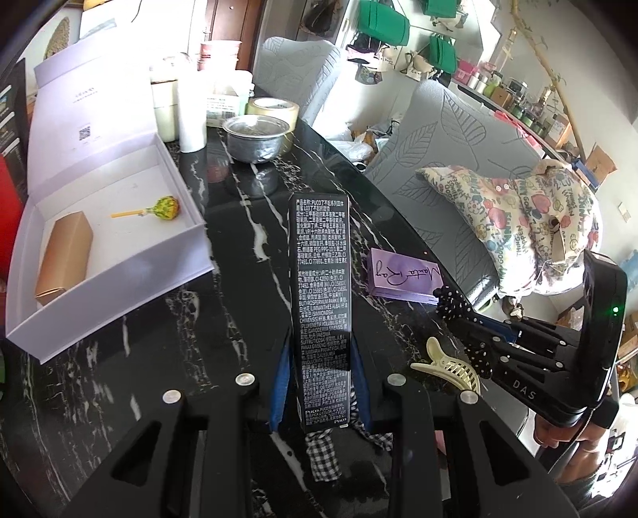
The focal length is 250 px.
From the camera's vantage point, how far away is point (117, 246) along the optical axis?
0.195m

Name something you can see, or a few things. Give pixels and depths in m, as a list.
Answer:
- black marble table (223, 318): 0.190 m

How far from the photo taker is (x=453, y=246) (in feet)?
1.347

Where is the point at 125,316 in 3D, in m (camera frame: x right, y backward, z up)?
(-0.168, -0.163, -0.041)

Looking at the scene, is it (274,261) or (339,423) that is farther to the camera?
(274,261)

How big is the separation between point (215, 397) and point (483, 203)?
0.398 metres

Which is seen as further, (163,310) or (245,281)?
(245,281)

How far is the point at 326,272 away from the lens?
0.102 m

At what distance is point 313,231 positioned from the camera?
99 millimetres

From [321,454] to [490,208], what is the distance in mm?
379

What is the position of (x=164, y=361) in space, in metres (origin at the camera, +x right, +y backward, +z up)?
(-0.121, -0.155, -0.072)

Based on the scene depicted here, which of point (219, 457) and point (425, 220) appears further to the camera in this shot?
point (425, 220)

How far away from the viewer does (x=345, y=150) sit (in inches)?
65.53

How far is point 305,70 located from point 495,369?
2.415ft

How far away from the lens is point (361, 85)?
1.617 meters

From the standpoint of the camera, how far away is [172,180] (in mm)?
224

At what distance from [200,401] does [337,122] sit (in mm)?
2124

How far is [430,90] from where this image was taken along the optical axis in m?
0.384
